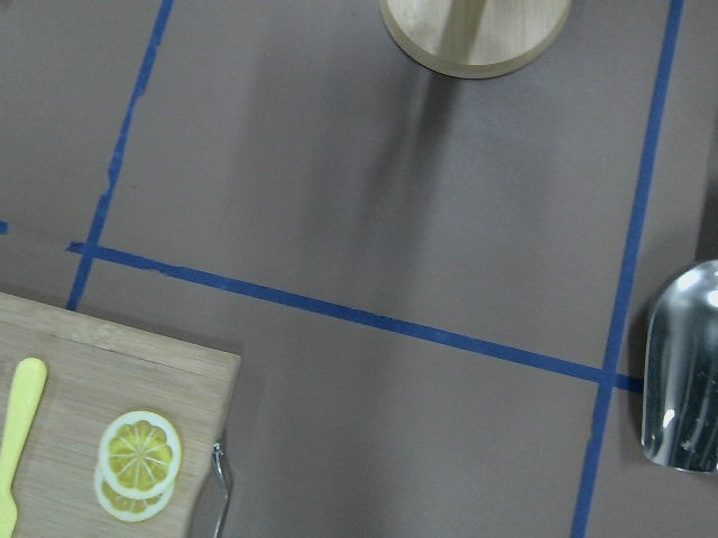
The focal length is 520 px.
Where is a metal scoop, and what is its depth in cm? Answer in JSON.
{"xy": [679, 437], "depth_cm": 34.7}
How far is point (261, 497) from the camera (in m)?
0.38
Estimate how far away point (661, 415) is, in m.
0.35
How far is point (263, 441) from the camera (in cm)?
38.0
